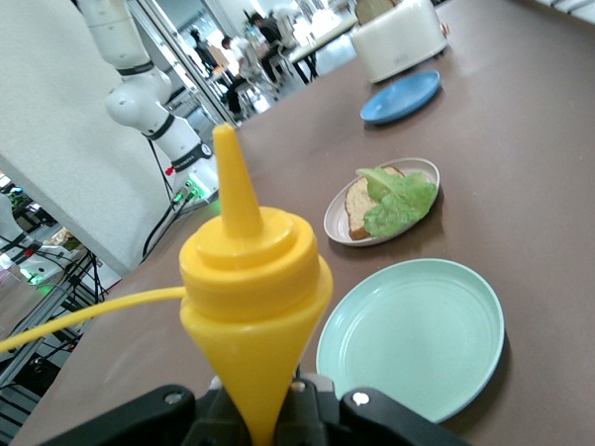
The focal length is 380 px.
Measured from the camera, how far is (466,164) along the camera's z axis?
1.911 ft

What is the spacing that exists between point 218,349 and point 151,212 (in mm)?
1431

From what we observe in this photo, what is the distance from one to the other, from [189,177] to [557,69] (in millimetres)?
941

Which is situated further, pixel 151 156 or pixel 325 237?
pixel 151 156

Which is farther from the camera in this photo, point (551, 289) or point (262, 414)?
point (551, 289)

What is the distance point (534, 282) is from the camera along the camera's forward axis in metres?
0.37

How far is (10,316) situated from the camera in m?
1.49

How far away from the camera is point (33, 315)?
1387 mm

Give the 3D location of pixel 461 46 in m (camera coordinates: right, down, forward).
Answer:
(0.428, -0.459, 0.975)

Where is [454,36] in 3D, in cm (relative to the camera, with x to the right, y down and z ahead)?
(44.8, -53.2, 106.6)

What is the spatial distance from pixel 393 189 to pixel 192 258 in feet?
1.62

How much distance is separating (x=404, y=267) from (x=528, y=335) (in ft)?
0.50

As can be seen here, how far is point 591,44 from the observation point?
2.098ft

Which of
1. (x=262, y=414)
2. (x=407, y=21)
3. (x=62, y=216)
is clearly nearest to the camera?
(x=262, y=414)

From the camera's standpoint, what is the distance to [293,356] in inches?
3.84

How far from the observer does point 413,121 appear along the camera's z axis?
80.1 cm

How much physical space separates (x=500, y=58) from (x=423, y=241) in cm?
54.3

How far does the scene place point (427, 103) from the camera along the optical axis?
831mm

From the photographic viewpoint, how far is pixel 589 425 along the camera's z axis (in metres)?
0.27

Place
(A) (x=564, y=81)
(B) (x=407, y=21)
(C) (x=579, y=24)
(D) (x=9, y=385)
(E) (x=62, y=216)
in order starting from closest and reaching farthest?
(A) (x=564, y=81) → (C) (x=579, y=24) → (B) (x=407, y=21) → (E) (x=62, y=216) → (D) (x=9, y=385)

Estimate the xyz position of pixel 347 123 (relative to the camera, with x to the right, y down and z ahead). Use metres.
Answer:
(0.133, -0.267, 1.018)

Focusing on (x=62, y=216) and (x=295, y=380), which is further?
(x=62, y=216)

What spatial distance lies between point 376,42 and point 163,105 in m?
0.63
